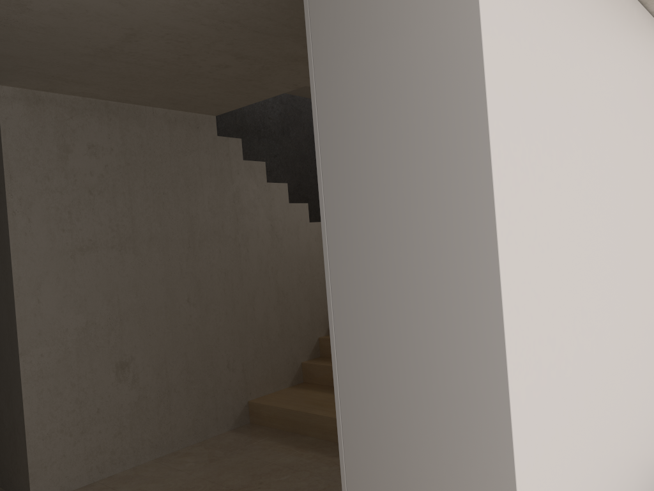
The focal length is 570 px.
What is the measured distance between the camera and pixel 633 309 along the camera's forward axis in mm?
2393

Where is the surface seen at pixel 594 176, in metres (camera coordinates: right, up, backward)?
(0.99, 0.25, -2.09)

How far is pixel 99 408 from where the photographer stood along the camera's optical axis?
370 centimetres

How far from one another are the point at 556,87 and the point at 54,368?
320cm

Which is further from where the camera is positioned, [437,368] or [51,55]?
[51,55]

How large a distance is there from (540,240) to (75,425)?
10.3ft

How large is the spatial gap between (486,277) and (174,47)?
223cm

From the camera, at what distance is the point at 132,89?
3651 mm

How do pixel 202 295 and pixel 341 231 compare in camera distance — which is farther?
pixel 202 295

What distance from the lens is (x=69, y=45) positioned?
2826mm

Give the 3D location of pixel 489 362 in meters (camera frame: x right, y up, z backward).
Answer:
(0.43, -0.31, -1.48)

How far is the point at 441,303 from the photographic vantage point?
1.57 metres

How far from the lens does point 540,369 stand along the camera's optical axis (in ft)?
5.29

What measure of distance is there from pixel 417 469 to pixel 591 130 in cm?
137

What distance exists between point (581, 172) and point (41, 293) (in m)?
3.07

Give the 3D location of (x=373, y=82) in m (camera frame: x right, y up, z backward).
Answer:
(0.14, 0.48, -1.68)

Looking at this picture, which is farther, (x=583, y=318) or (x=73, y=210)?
(x=73, y=210)

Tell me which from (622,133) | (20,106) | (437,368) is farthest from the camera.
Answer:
(20,106)

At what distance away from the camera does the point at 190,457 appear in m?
3.95

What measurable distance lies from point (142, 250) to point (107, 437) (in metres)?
1.27

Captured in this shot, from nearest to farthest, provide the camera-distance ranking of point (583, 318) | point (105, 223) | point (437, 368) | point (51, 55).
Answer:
point (437, 368) → point (583, 318) → point (51, 55) → point (105, 223)

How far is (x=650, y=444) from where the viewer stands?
8.15 feet

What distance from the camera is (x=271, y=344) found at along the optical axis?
4.85 meters
